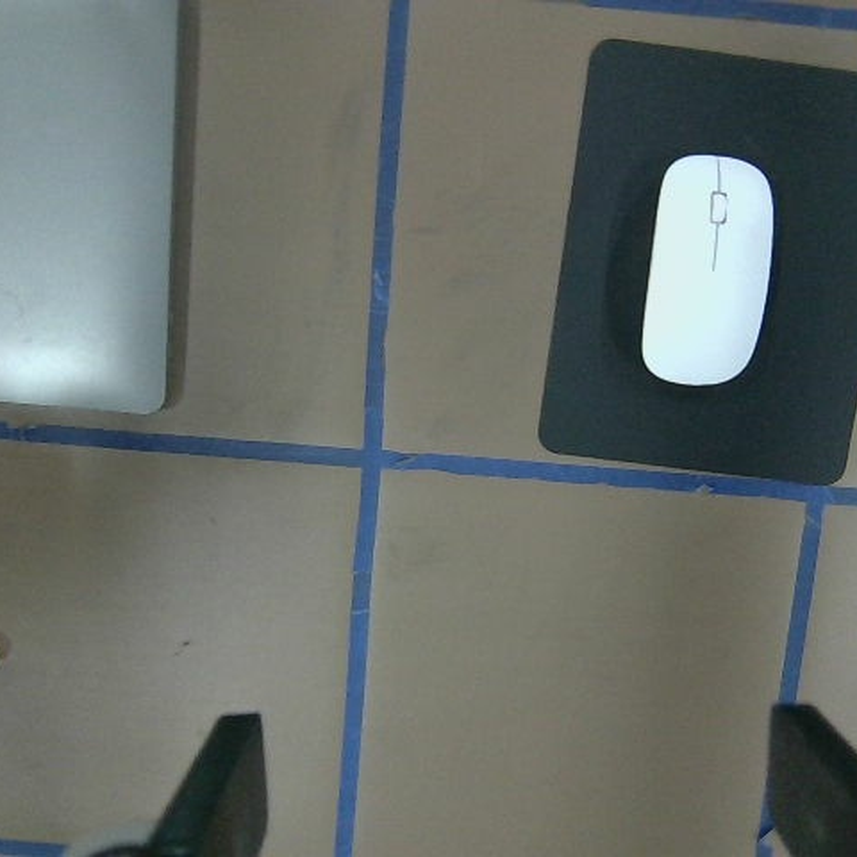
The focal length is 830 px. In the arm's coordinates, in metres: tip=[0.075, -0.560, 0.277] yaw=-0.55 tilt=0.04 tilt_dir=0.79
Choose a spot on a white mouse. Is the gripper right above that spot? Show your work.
White mouse: at (709, 266)
Where the gripper would land: (469, 501)
Offset right in the image ≈ 0.117 m
Offset up in the image ≈ 0.117 m
Image right, in the arm's axes = (cos(yaw), sin(yaw)) = (cos(-0.55), sin(-0.55)) = (0.853, -0.523)
Image up, in the arm's axes = (-sin(yaw), cos(yaw)) = (0.523, 0.853)
Move = offset right × image right + offset up × image up = 0.117 × (0.853, -0.523) + 0.117 × (0.523, 0.853) = (0.161, 0.039) m
Target = tip + move = (0.075, -0.560) + (0.161, 0.039) = (0.236, -0.521) m
Distance to move = √(0.161² + 0.039²) = 0.166 m
Lined up (within 0.02 m)? 0.166 ≥ 0.02, so no
